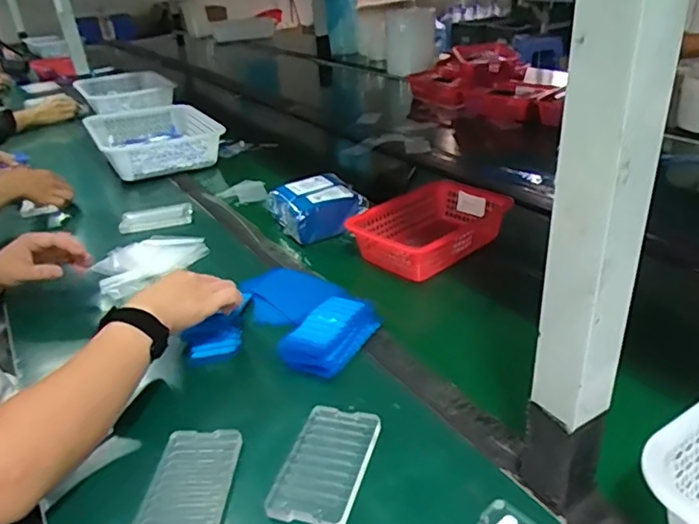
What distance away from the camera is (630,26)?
29.2cm

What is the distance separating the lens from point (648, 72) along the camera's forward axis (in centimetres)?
30.5

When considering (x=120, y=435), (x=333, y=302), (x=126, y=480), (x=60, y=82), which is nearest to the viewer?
(x=126, y=480)

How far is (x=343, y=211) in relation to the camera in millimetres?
963

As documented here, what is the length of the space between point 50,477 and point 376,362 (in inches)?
13.00

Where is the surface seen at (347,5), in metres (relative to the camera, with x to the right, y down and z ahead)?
(-0.010, -1.089, 2.475)

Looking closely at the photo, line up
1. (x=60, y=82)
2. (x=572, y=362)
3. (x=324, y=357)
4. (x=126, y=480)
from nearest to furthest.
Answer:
(x=572, y=362) < (x=126, y=480) < (x=324, y=357) < (x=60, y=82)

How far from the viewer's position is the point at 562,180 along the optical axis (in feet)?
1.178

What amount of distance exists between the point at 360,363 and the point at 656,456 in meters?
0.311

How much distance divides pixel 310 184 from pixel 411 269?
12.16 inches

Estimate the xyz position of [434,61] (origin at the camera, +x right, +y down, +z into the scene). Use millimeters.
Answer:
(287, -679, 1975)

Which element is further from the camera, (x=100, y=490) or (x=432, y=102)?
(x=432, y=102)

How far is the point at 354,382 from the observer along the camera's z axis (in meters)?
0.616

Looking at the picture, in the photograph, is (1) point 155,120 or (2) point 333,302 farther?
(1) point 155,120

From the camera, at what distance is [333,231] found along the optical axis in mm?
955

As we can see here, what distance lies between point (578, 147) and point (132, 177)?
1.032 m

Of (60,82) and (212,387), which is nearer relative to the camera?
(212,387)

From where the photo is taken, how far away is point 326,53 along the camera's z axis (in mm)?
2448

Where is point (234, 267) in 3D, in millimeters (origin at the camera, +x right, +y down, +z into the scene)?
(-178, 9, 900)

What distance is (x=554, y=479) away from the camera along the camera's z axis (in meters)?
0.442

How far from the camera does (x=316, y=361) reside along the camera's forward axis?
0.634 meters

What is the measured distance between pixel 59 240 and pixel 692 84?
1.260 m

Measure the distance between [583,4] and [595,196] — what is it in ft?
0.346
